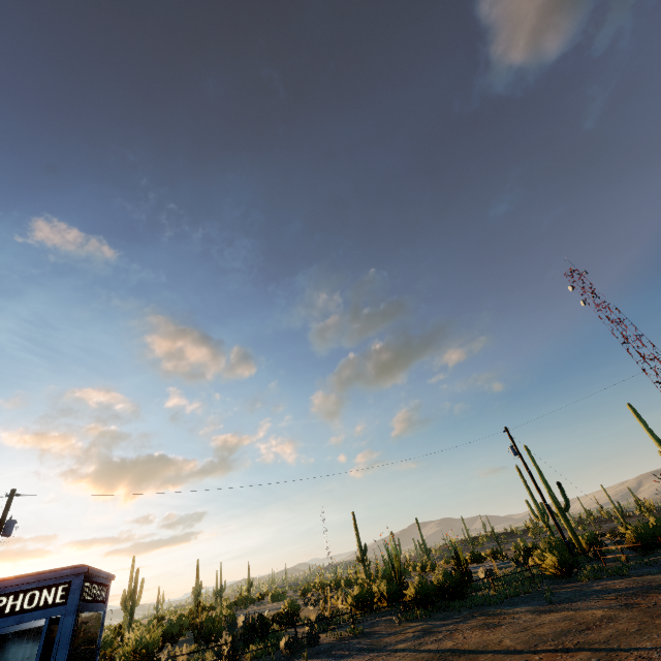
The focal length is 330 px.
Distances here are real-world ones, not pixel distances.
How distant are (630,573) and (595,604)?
7030 millimetres

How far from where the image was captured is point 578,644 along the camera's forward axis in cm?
769

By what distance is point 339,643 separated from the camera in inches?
553

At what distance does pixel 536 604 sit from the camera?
13234mm

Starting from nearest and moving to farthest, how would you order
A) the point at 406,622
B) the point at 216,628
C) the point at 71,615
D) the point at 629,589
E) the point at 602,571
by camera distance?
the point at 71,615, the point at 629,589, the point at 406,622, the point at 602,571, the point at 216,628

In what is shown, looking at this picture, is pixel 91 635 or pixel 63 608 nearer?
pixel 63 608

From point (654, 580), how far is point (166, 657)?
19656 mm

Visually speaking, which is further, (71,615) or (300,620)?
(300,620)

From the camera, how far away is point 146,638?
58.0ft

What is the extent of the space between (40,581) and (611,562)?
29.6 meters

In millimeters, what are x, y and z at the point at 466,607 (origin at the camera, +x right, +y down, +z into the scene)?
(6475, 13222, 15758)

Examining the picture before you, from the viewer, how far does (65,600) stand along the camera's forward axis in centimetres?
265

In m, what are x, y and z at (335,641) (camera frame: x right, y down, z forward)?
(0.21, 13.74, 14.58)

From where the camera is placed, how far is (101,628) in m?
3.21

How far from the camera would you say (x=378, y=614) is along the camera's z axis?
20.0 meters

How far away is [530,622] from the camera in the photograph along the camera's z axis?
429 inches

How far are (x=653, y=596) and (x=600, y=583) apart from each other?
5334 mm

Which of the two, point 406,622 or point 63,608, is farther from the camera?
point 406,622

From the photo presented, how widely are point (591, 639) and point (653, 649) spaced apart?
172 centimetres

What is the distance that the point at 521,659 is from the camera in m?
7.75

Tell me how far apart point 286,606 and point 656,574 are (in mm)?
25133

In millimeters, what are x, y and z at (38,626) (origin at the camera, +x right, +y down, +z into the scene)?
(-2788, 2828, 3158)

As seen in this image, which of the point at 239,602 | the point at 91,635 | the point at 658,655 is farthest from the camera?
the point at 239,602
